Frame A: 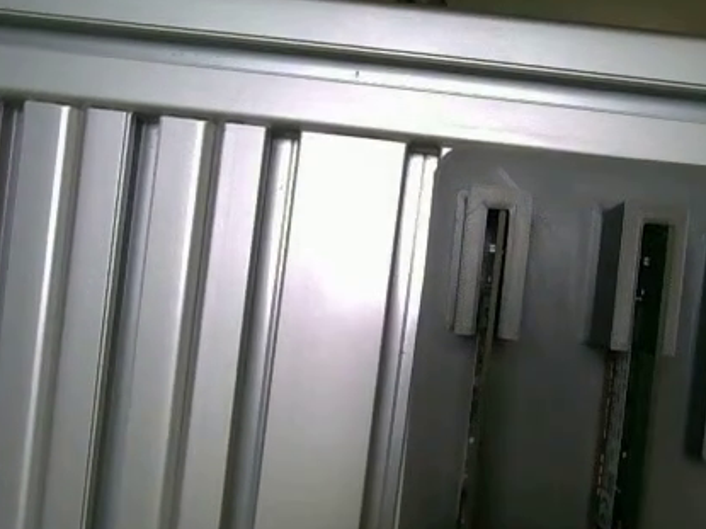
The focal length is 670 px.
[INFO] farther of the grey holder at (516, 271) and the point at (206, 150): The point at (206, 150).
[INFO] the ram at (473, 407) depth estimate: 16.4 cm.
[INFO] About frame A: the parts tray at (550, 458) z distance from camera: 16.9 cm.
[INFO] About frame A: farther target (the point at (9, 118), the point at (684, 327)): The point at (9, 118).
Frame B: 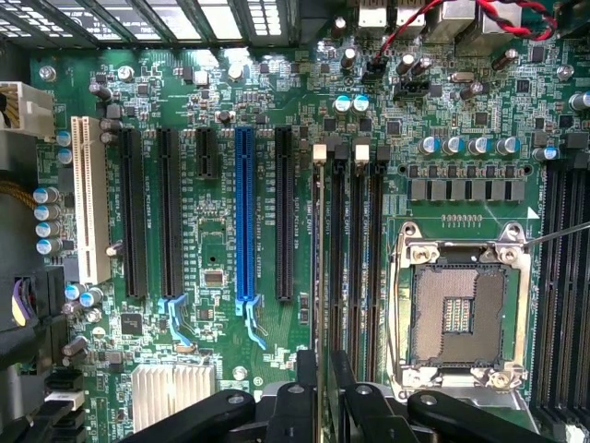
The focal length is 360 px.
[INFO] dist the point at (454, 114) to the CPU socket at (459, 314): 10.8 cm.
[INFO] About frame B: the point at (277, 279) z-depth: 19.5 cm.
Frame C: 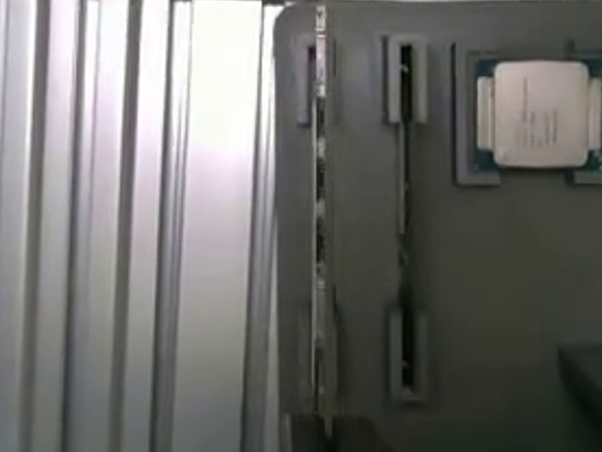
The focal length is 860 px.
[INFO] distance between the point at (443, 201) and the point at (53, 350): 17.8 cm.
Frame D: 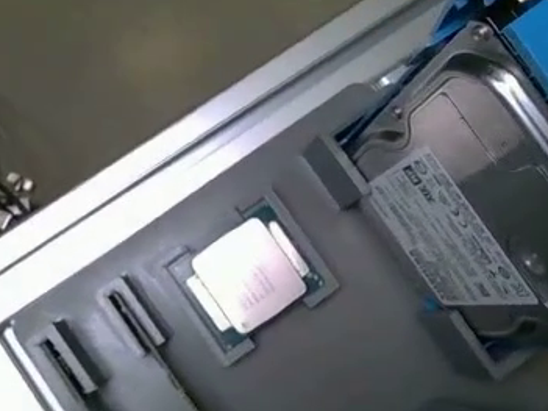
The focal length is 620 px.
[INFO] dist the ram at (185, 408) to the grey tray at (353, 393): 7.8 cm.
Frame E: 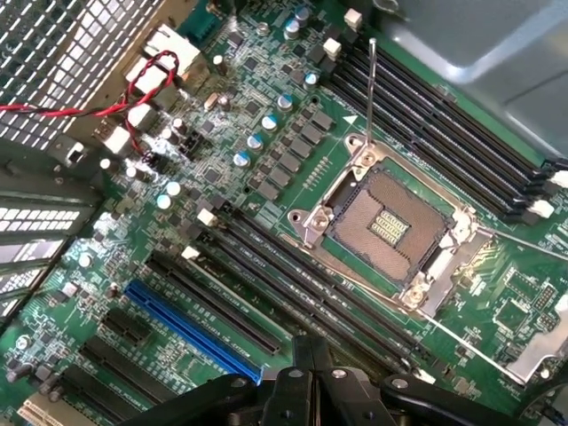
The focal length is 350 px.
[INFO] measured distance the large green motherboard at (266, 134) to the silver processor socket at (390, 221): 8.9 cm.
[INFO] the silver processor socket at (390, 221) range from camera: 20.8 cm.
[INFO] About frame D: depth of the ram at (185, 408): 27.2 cm.
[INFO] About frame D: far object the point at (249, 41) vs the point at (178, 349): The point at (249, 41).
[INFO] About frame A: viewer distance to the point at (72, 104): 20.0 cm.
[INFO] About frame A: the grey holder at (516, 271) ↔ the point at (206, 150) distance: 9.5 cm.
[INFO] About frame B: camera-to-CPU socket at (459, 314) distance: 20.0 cm.
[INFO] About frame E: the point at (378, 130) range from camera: 20.8 cm.
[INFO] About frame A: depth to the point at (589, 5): 101.3 cm.
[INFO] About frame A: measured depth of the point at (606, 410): 16.6 cm.
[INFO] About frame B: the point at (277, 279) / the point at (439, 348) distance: 9.8 cm.
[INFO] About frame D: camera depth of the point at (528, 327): 21.7 cm.
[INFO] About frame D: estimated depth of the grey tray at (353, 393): 28.3 cm.
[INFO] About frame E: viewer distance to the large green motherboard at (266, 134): 20.6 cm.
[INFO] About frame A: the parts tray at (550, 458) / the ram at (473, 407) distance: 2.7 cm.
